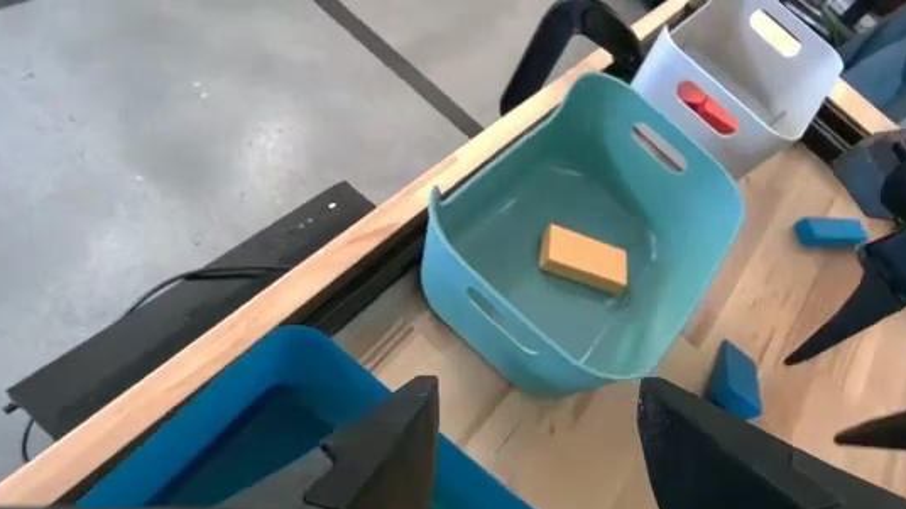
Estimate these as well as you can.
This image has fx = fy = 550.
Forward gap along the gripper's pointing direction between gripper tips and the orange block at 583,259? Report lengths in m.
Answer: 0.265
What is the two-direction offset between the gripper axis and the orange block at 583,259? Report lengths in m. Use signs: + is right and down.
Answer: (+0.046, +0.040)
